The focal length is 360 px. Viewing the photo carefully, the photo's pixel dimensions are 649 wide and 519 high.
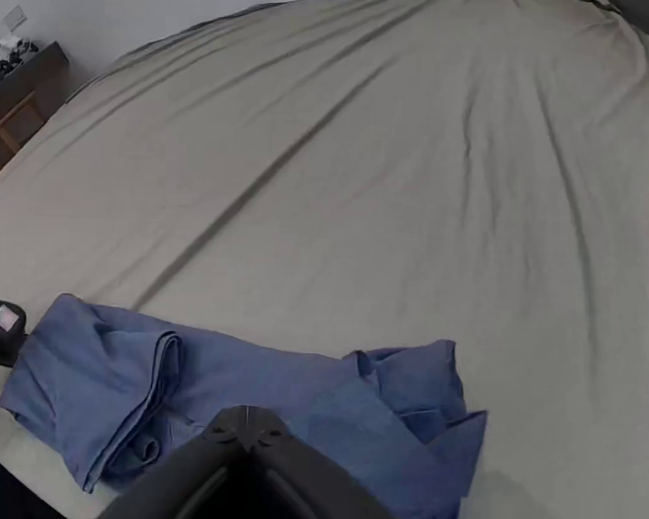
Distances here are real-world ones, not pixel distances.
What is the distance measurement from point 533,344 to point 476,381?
5.5 cm

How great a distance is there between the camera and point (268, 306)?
0.311 meters

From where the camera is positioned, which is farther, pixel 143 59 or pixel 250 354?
pixel 143 59

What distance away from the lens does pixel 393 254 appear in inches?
12.65

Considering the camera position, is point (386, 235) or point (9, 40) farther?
point (9, 40)

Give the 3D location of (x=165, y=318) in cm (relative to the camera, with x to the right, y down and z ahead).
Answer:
(-15.2, 5.8, 32.2)

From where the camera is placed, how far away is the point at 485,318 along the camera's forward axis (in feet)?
0.874

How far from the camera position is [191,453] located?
3.02 inches

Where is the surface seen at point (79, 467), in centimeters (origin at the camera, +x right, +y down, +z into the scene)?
(-17.1, 15.7, 19.2)

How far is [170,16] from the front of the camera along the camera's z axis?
1176 millimetres

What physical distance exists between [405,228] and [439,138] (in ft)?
0.506

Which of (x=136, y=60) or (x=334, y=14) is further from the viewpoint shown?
(x=136, y=60)

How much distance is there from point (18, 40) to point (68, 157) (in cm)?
129.6

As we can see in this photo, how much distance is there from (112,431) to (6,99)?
167.4cm

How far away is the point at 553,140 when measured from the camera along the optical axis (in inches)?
14.98

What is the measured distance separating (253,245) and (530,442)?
300 millimetres

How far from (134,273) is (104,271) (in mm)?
56

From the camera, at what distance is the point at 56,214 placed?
0.515 meters

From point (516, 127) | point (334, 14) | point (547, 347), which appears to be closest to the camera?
point (547, 347)

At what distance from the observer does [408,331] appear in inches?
10.73

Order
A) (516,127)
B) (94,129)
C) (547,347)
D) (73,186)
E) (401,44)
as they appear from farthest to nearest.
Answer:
1. (94,129)
2. (401,44)
3. (73,186)
4. (516,127)
5. (547,347)

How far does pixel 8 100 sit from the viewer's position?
1043mm

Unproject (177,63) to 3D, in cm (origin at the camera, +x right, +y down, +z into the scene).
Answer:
(-40.3, -58.0, 89.2)
